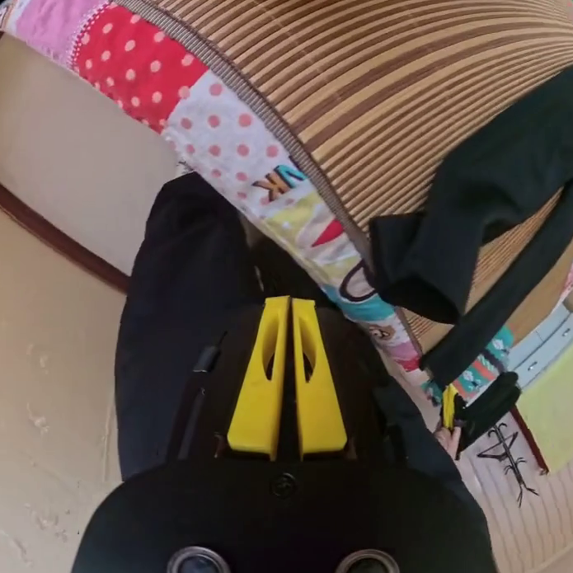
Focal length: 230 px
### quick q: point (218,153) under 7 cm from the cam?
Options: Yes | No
No

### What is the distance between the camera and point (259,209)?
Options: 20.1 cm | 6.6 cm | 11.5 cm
20.1 cm

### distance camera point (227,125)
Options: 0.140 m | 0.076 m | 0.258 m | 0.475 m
0.140 m

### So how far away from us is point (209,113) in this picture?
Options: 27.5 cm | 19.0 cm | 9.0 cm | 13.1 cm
13.1 cm

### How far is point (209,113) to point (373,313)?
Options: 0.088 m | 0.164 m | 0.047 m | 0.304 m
0.304 m

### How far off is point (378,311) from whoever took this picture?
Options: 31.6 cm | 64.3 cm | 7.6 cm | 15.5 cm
31.6 cm

